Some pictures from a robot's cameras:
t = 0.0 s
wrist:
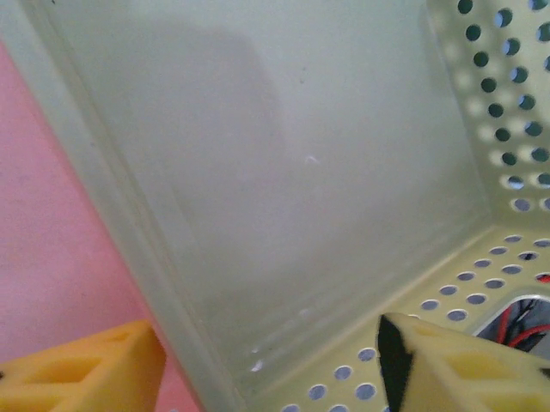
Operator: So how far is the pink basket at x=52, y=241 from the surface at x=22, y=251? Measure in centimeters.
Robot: 1
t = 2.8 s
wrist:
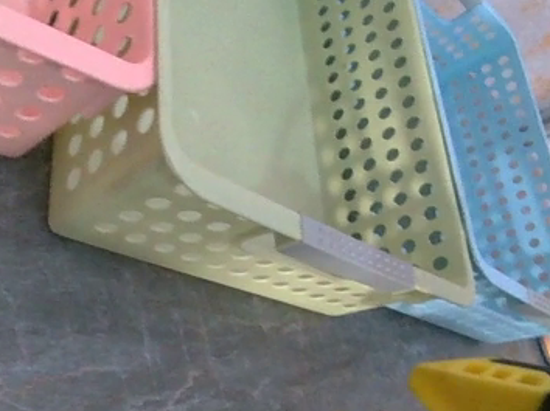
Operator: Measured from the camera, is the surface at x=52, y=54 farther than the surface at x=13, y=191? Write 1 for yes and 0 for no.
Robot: 0
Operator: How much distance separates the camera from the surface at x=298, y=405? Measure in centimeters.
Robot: 31
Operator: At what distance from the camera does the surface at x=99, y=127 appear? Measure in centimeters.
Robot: 22
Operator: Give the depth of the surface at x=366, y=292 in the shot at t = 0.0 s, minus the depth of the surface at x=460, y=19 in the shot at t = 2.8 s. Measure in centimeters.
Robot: -40
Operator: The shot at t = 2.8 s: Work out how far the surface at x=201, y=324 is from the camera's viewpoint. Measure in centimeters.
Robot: 28
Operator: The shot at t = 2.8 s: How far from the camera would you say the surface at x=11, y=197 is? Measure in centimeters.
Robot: 23
